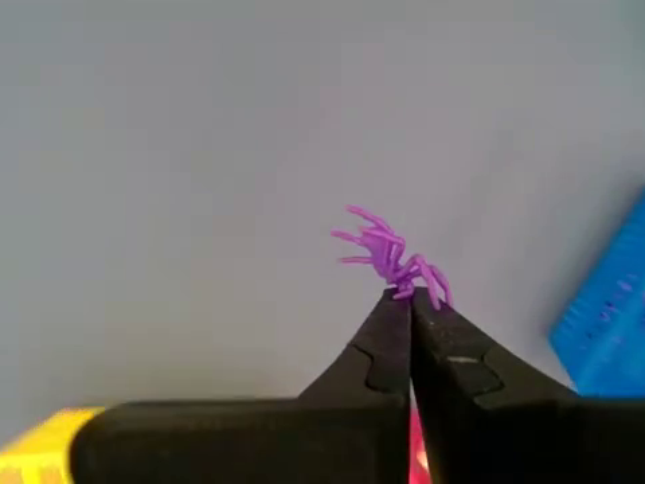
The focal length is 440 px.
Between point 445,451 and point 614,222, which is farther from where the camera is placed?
point 614,222

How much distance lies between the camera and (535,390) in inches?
2.26

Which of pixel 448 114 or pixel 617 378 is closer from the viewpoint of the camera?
pixel 448 114

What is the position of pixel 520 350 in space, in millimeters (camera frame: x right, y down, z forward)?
(134, 73, 286)

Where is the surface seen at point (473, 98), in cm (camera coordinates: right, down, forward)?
(8.8, -8.3, 24.7)

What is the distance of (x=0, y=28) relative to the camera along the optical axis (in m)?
0.23

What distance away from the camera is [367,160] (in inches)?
9.98

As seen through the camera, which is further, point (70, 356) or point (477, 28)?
point (70, 356)

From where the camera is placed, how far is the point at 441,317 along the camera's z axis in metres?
0.09

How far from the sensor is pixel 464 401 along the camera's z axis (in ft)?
0.20

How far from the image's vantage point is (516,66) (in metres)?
0.24

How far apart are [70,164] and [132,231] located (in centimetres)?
4.7

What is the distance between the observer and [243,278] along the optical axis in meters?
0.27

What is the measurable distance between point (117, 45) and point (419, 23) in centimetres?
16.0

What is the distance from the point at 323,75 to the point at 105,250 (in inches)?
6.17

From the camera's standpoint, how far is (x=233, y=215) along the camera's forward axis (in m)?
0.26

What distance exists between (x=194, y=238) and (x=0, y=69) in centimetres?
12.5

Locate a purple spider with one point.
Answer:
(391,258)
